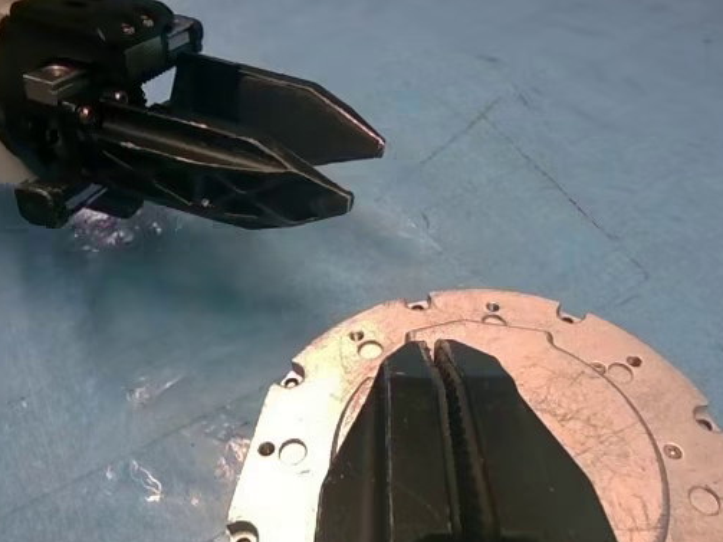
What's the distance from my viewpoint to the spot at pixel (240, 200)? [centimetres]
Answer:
15.0 cm
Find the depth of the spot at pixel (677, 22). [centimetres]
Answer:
31.0 cm
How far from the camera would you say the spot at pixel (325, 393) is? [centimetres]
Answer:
11.5 cm
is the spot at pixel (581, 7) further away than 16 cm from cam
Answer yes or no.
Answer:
yes
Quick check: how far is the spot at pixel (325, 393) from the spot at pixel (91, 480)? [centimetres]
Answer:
7.2 cm
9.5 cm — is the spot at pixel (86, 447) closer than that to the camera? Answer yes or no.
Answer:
no
